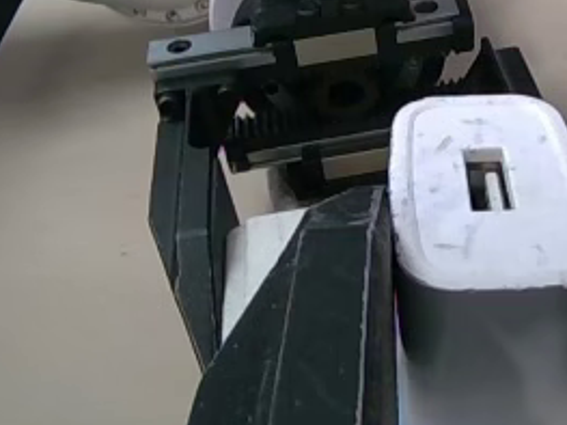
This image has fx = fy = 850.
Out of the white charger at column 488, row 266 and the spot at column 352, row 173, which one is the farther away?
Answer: spot at column 352, row 173
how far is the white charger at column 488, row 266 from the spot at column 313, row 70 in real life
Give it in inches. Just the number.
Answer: 4.6
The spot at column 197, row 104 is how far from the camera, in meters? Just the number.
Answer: 0.200
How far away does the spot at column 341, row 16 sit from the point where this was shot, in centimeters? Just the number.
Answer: 18.6
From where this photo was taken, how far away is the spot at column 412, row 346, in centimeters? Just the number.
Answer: 9.3
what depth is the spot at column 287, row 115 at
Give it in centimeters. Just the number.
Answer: 20.8
